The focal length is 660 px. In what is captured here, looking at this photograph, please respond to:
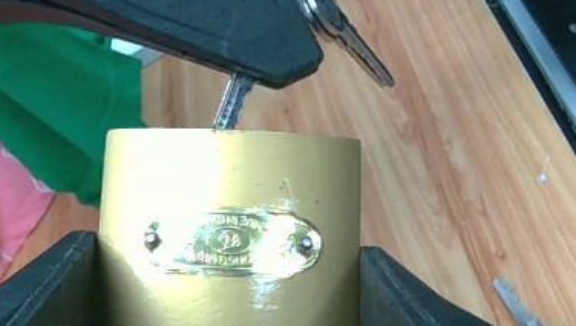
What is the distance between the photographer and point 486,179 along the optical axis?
1.215 feet

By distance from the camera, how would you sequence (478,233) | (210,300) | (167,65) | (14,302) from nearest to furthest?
(14,302) → (210,300) → (478,233) → (167,65)

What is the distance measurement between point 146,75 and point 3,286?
52.5 cm

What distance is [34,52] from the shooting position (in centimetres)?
34.4

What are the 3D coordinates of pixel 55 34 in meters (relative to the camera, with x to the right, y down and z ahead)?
(-0.128, -0.071, 0.355)

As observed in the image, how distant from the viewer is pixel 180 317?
132mm

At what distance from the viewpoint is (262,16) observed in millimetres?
150

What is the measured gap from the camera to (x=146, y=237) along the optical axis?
0.135m

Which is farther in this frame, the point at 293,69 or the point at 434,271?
the point at 434,271

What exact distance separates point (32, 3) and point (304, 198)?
0.284 feet

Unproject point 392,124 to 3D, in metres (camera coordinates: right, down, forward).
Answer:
(0.065, -0.024, 0.425)

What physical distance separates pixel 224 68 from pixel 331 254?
0.050 metres

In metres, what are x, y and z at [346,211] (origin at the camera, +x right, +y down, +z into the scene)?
(0.012, 0.010, 0.143)

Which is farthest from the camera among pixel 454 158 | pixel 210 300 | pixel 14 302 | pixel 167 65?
pixel 167 65

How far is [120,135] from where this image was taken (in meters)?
0.143

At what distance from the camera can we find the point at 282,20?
15.0 cm

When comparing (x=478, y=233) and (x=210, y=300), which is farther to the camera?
(x=478, y=233)

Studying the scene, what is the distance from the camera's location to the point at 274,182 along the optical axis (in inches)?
5.47

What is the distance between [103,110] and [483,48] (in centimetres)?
23.3

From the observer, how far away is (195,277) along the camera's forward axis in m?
0.133

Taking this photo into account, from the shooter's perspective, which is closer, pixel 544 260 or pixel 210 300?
pixel 210 300

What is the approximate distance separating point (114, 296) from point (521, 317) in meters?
0.242

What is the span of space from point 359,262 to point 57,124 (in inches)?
10.72
